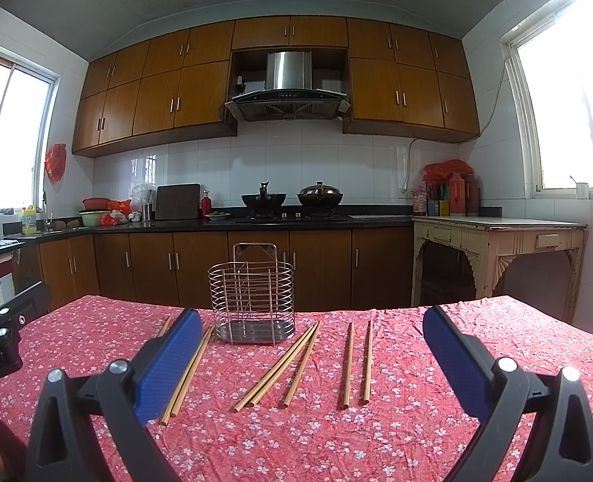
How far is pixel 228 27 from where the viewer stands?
1.59m

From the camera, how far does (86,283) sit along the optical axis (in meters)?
1.50

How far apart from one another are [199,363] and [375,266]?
139.8 cm

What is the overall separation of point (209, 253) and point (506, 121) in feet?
7.42

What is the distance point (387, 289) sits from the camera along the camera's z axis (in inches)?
64.19

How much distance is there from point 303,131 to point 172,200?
124.3 cm

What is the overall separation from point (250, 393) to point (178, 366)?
0.830 ft

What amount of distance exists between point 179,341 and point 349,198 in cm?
211.0

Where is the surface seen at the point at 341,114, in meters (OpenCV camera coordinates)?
(0.346, -1.009, 1.943)

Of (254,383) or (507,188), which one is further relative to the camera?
(507,188)

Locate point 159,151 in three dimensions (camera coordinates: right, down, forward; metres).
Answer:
(-1.259, -0.797, 2.095)

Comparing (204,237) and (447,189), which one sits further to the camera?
(447,189)

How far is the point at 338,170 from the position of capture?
2089 millimetres

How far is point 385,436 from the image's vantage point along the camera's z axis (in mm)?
214

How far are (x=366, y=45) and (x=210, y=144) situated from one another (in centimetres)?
151.2

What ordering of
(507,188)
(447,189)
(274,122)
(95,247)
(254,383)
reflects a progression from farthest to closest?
1. (274,122)
2. (447,189)
3. (95,247)
4. (507,188)
5. (254,383)

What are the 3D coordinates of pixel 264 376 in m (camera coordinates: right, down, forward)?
(-0.046, 0.188, 0.336)

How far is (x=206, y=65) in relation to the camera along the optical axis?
1635 millimetres

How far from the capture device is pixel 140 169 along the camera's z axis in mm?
2113

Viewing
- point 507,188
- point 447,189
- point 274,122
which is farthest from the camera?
point 274,122

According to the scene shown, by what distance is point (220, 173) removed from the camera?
6.914ft

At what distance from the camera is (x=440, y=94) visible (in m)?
1.64

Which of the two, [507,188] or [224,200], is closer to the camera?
[507,188]
